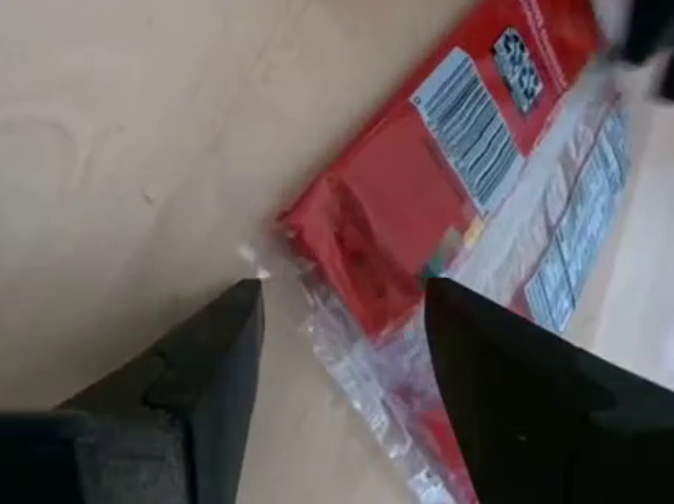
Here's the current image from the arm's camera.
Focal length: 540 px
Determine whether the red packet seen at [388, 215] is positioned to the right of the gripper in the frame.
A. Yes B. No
A
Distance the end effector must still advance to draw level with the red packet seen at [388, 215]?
1.7 centimeters
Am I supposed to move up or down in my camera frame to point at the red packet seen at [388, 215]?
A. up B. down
A
